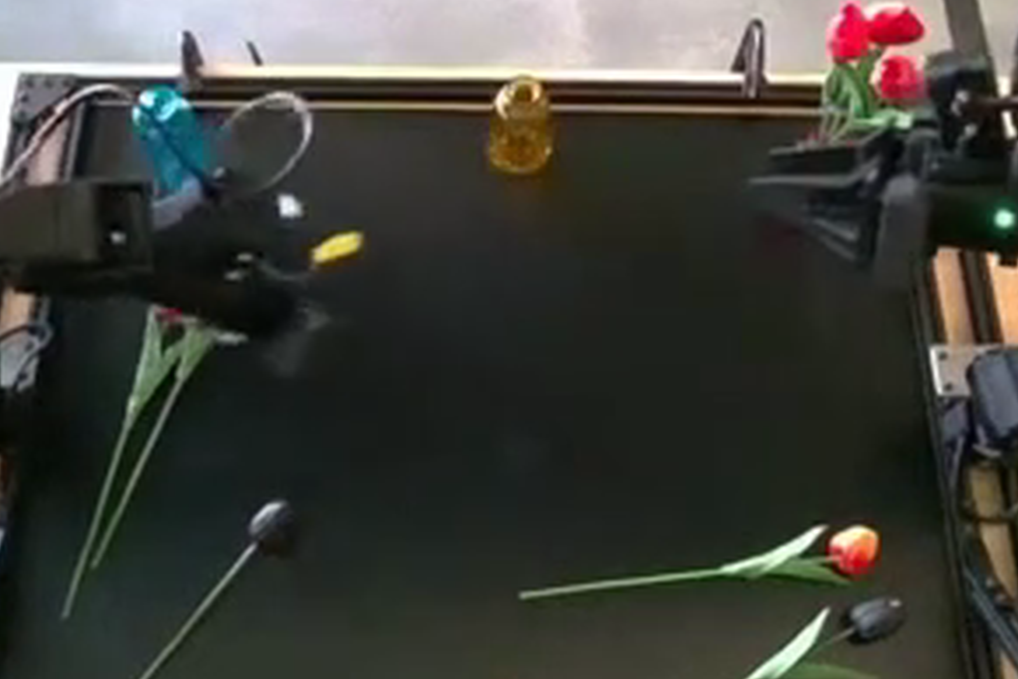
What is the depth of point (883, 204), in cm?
55.2
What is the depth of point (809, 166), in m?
0.680
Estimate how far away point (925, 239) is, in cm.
55.2
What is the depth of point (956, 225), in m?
0.605
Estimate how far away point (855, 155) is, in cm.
67.0
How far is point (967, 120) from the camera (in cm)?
56.8
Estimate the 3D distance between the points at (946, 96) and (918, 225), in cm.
7.9
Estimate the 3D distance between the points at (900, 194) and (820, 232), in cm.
7.7
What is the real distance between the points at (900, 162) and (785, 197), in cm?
8.8
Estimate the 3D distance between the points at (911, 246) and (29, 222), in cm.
53.9
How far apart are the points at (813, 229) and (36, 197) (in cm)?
49.5
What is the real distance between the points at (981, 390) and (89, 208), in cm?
72.3
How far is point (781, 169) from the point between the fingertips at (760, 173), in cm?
2.7
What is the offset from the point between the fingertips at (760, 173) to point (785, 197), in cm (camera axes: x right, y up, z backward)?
0.4, -1.7, 3.6
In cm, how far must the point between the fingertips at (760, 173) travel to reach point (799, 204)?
4.7
